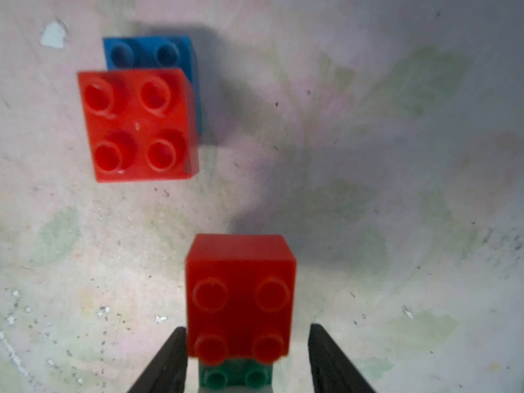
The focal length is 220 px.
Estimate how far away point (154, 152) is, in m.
0.07
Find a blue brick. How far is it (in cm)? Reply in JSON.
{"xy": [152, 52], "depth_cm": 8.1}
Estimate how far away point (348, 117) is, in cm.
11.2
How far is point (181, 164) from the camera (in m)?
0.07
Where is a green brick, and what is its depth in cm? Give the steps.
Location: (238, 371)
Edge pixels: (199, 375), (272, 372)
Apparent size = √((272 − 199)² + (375 − 372)²) = 73 px
Actual size ≈ 2.9 cm
Depth = focal length × actual size ÷ apparent size = 220 × 2.9 ÷ 73 = 8.7 cm
